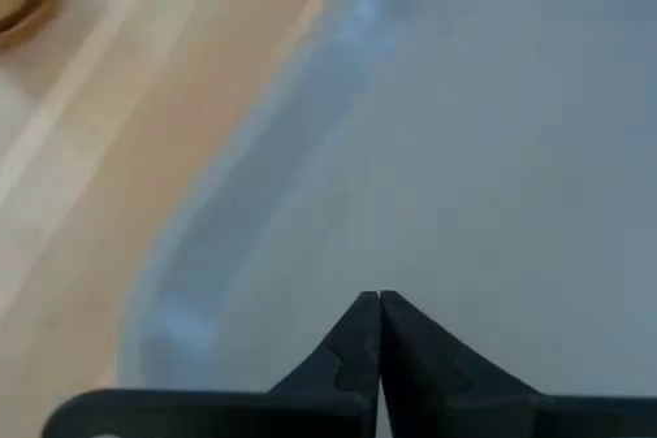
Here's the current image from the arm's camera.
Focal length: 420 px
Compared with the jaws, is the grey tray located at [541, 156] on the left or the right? right
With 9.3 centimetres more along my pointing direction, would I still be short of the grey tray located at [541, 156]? No.
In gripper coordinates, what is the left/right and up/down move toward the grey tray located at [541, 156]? Right: 6.1 centimetres, then up: 3.2 centimetres.
